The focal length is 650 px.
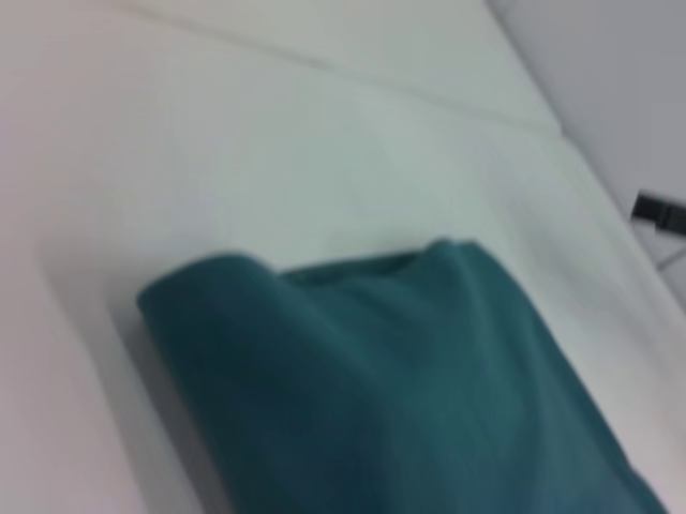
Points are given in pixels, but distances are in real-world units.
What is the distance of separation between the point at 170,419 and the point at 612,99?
0.740 metres

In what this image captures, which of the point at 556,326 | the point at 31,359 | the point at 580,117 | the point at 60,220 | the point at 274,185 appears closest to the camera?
the point at 31,359

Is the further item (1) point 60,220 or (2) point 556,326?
(2) point 556,326

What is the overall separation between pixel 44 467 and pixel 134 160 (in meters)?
0.146

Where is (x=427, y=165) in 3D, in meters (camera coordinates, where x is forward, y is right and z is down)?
(0.499, 0.070, -0.074)

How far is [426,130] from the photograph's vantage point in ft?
1.750

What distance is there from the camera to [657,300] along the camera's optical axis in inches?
27.78

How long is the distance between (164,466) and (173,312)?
54 mm

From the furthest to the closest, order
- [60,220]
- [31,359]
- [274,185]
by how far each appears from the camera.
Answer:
[274,185], [60,220], [31,359]

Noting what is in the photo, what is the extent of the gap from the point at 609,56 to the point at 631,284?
30.4cm

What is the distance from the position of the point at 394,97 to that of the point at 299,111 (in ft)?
0.451

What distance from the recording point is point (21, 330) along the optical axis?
21.3 cm

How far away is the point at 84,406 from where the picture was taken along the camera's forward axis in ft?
0.696

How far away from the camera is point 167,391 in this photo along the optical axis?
236 millimetres

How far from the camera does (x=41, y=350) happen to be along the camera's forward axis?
0.213m

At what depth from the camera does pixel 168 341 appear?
0.782 ft

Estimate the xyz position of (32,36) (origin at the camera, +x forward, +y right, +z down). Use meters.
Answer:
(0.292, -0.135, -0.100)

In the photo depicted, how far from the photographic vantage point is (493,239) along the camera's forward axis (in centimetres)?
50.9

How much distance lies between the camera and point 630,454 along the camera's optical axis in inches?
18.43

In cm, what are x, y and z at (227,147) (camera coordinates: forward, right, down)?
(34.4, -5.7, -6.0)

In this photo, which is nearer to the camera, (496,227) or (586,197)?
(496,227)

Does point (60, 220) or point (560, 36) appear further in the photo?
point (560, 36)

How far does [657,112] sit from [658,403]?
378 mm
